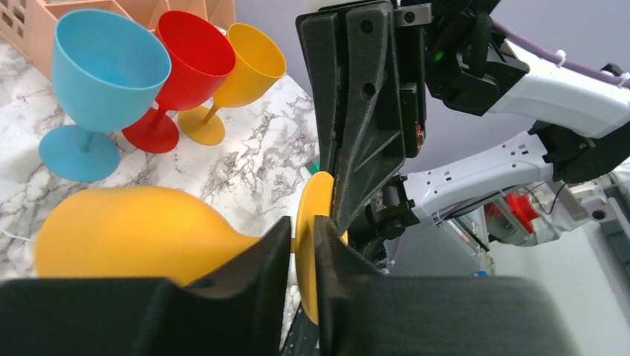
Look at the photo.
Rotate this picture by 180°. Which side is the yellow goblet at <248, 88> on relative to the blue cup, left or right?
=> left
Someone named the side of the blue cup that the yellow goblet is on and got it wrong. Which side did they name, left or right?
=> left
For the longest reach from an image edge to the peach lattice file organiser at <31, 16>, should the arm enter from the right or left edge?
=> right
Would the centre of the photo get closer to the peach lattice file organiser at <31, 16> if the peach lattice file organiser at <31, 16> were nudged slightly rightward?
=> yes
